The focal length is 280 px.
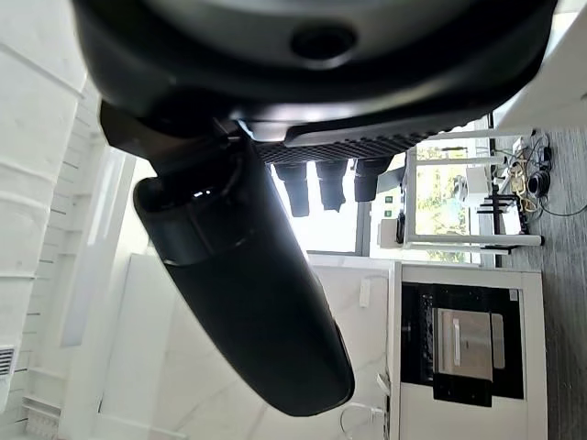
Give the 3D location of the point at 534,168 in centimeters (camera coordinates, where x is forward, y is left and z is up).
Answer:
(152.3, -134.2, 34.5)

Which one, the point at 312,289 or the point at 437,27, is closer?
the point at 437,27

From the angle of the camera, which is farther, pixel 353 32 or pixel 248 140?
pixel 248 140

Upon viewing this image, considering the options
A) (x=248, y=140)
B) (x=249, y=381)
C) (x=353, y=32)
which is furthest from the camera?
(x=249, y=381)

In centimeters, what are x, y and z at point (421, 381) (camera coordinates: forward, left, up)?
(146.7, -68.9, -79.6)

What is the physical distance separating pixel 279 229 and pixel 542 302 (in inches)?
74.98

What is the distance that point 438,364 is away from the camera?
119.6 cm

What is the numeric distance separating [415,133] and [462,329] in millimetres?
1419

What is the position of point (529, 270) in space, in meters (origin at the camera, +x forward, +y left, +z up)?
(1.472, -1.270, -0.213)

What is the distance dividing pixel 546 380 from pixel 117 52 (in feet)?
6.441

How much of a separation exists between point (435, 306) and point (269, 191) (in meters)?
1.723

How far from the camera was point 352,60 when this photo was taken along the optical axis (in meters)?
0.048

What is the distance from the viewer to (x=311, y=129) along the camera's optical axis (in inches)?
2.54

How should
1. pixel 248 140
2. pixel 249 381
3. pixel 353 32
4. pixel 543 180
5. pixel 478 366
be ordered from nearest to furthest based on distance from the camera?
1. pixel 353 32
2. pixel 248 140
3. pixel 249 381
4. pixel 478 366
5. pixel 543 180

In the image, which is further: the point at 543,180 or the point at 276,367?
the point at 543,180

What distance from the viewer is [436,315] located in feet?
4.100

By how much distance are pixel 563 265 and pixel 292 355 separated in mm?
1739

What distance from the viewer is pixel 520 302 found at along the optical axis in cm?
143.7

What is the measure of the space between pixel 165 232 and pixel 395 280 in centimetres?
168.1

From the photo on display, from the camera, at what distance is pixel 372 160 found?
0.479 feet

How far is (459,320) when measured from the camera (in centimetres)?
121.6

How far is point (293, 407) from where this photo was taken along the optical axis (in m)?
0.091

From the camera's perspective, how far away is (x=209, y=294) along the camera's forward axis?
71 mm
